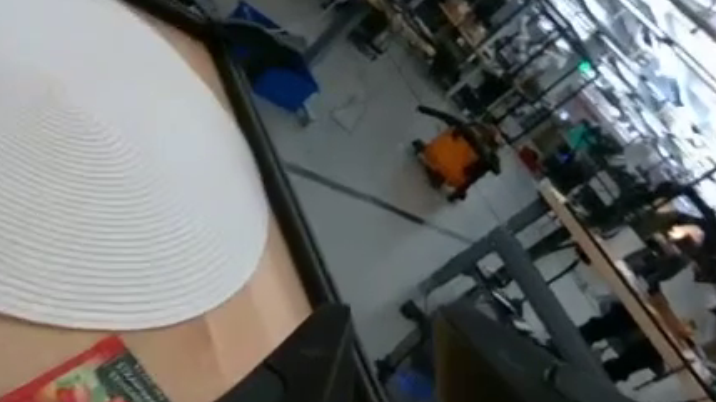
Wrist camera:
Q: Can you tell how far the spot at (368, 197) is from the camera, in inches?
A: 117.9 in
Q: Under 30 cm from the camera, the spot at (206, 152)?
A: No
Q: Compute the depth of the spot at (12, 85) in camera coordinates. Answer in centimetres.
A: 33.9 cm
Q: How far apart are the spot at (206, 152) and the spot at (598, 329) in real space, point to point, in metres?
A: 2.358 m
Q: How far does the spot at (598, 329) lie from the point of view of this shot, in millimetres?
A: 2401 mm
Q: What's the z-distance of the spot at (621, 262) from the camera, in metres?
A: 2.541 m
